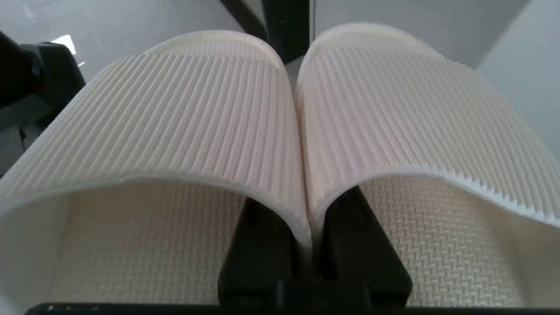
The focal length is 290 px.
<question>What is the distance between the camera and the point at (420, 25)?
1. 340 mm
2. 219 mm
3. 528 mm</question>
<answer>1</answer>
